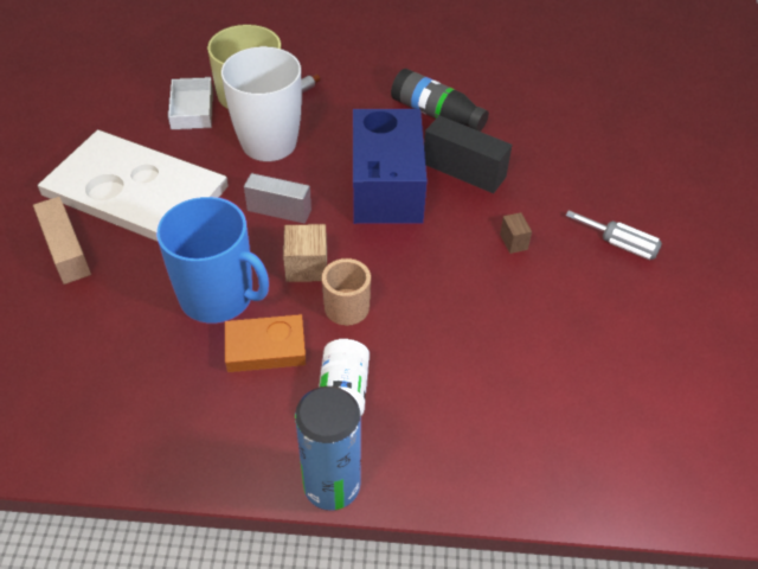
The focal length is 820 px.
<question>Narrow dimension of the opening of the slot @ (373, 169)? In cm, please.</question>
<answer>1.3 centimeters.</answer>
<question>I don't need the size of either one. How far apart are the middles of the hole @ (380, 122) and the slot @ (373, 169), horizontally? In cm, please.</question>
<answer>8.4 centimeters.</answer>
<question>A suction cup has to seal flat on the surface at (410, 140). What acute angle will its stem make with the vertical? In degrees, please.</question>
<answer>0°.</answer>
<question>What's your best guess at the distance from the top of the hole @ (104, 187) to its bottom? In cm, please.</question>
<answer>1.4 centimeters.</answer>
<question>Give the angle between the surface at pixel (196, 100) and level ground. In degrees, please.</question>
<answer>0°.</answer>
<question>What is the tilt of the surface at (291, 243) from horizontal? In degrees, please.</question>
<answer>0°.</answer>
